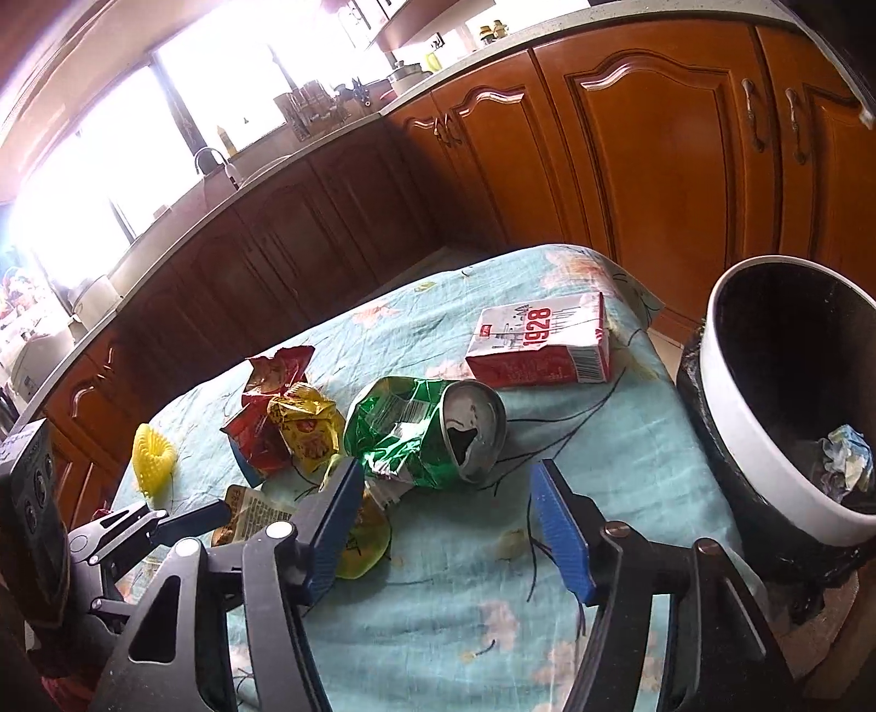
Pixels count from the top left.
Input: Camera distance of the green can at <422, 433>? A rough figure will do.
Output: about 0.16 meters
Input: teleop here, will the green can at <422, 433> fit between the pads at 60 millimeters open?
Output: no
